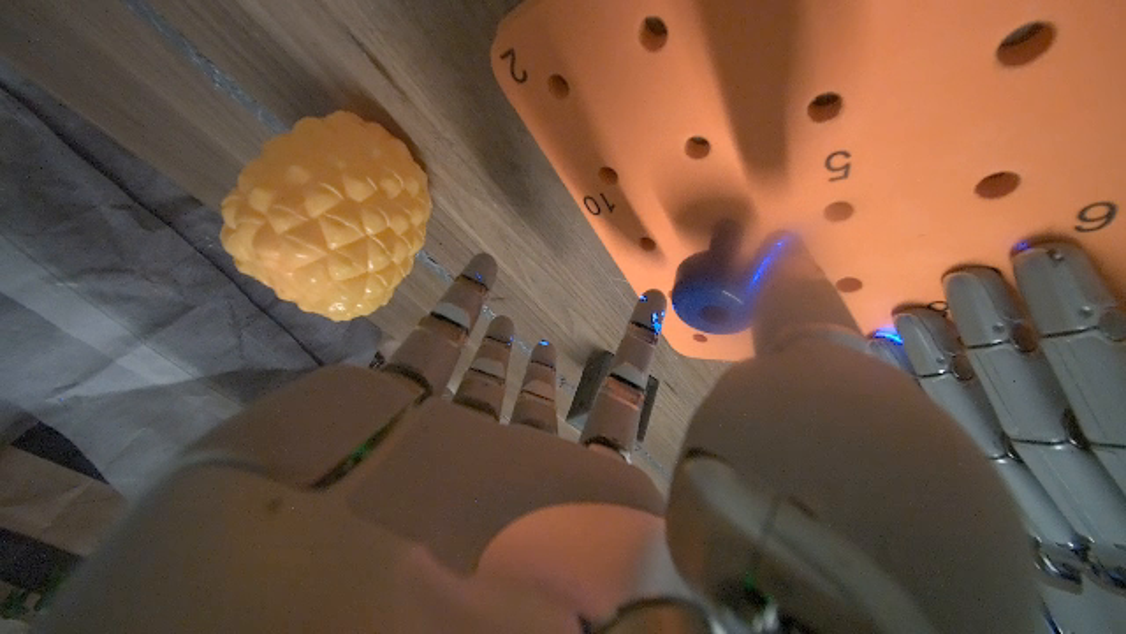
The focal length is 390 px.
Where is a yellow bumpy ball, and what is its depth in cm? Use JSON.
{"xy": [326, 208], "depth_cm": 17.1}
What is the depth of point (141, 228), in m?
0.374
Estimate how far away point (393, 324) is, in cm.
49.2
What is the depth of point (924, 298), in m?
0.161
